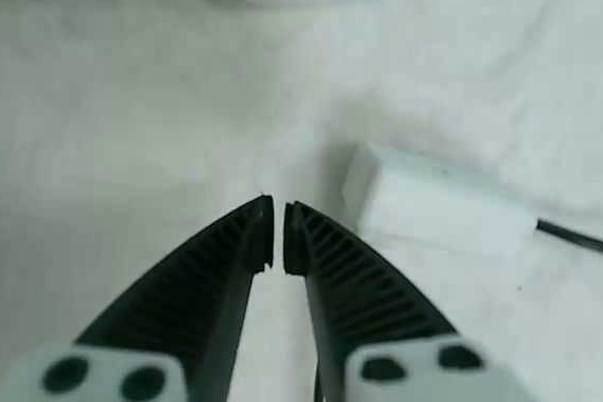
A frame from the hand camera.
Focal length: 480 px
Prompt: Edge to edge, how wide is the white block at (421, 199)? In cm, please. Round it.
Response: 3 cm.

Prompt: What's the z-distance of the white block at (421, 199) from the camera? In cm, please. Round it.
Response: 15 cm.

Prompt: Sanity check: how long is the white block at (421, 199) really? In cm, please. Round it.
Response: 6 cm.

